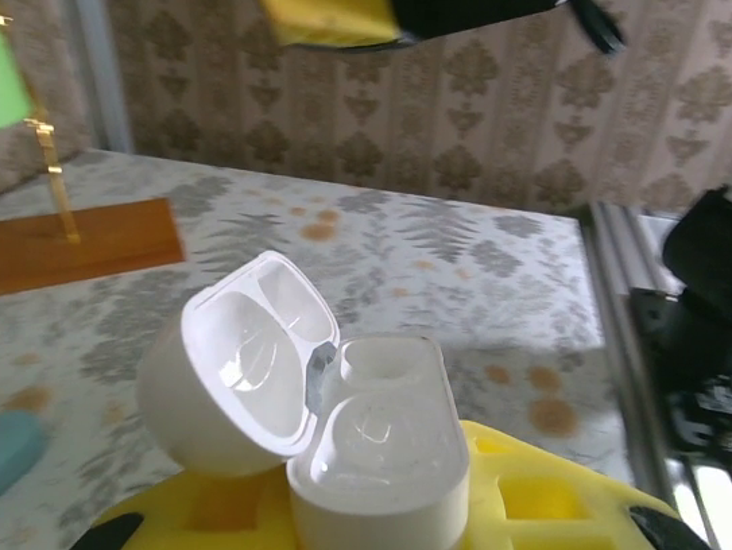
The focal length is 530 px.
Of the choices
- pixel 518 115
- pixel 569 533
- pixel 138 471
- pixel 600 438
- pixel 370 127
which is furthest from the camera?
pixel 370 127

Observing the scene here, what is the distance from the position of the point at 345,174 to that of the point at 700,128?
468mm

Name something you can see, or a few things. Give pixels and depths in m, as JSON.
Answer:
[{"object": "case", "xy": [378, 463], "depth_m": 0.058}]

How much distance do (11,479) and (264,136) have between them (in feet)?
1.829

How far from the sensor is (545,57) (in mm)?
627

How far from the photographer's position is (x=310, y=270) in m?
0.551

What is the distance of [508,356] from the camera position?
0.457 meters

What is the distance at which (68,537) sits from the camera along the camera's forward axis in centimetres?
31.3

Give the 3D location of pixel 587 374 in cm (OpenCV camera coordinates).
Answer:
(18.8, 8.4, 44.3)

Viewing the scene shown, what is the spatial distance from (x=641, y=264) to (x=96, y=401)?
559 millimetres

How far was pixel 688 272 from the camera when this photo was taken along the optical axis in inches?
15.31

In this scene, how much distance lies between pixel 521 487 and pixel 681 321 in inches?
16.80

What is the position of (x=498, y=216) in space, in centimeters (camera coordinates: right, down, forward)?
(16.9, -7.5, 66.8)

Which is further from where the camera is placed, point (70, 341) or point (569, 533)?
point (70, 341)

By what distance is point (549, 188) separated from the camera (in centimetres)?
71.6

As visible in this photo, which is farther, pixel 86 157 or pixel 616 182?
pixel 86 157

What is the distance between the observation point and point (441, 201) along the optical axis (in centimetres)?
69.3

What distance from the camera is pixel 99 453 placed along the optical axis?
1.182 ft
